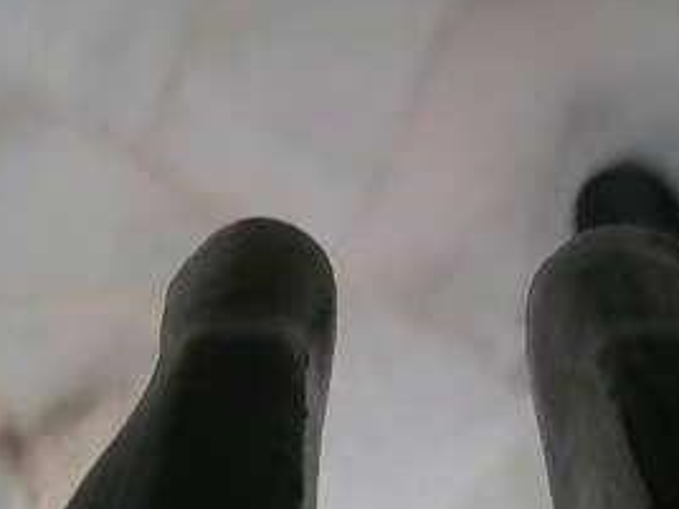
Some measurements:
Input: How far does the camera sit from pixel (57, 292)? Tell me briefly.
Output: 26.0in, roughly.
Input: How far does the camera sit from pixel (67, 206)? Tell me briefly.
Output: 25.7in, roughly.
Input: How far does the camera sit from pixel (406, 216)? Tell me briefly.
Output: 24.4in, roughly.
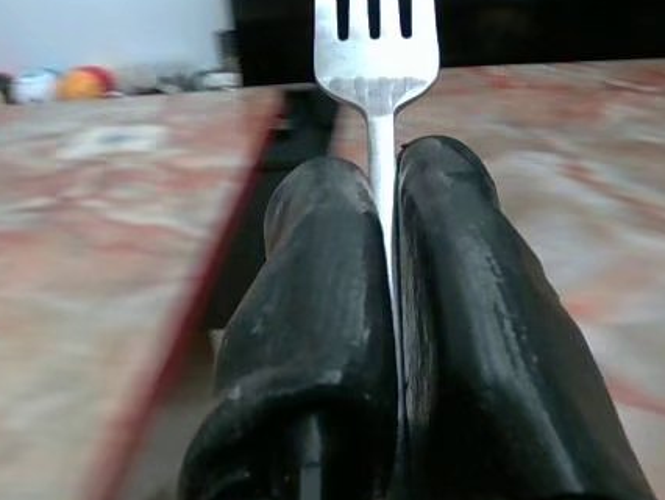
Input: How far does the camera sit from pixel (623, 264)? Tell me briefly.
Output: 14.3in, roughly.
Input: How far does the camera sit from pixel (241, 317)? Tell me briefly.
Output: 3.0in, roughly.
Input: How far does the camera sit from pixel (492, 221)? Tell me briefly.
Output: 3.0in, roughly.
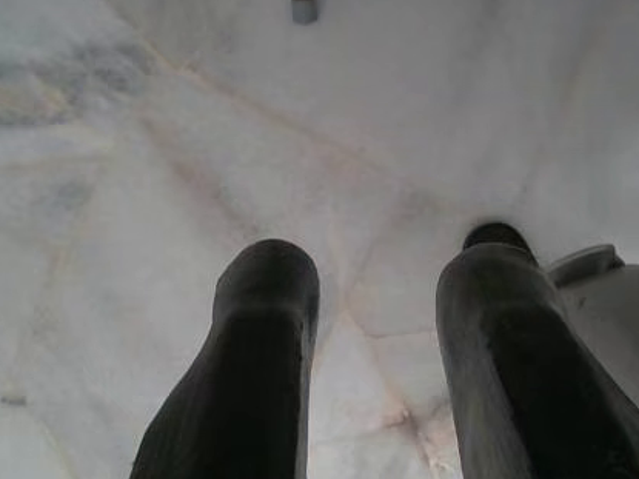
Input: How far does the camera sit from pixel (165, 103)? Tell me briefly.
Output: 25.1in, roughly.
Input: How far does the camera sit from pixel (356, 13)? Tell me briefly.
Output: 23.8in, roughly.
Input: How far does the camera sit from pixel (110, 228)? Tell me briefly.
Output: 25.9in, roughly.
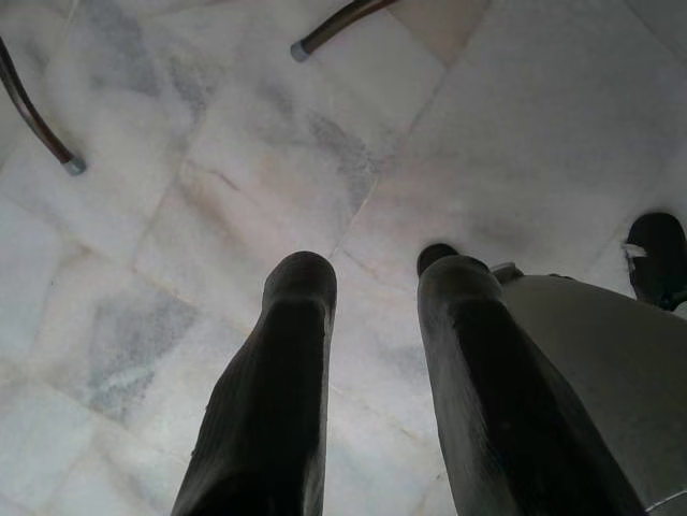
Input: How far does the camera sit from pixel (624, 194)? Tell me briefly.
Output: 22.8in, roughly.
Input: How far does the camera sit from pixel (39, 477)? Tell me briefly.
Output: 28.8in, roughly.
Input: How far does the camera sit from pixel (158, 344)? Tell me briefly.
Output: 26.8in, roughly.
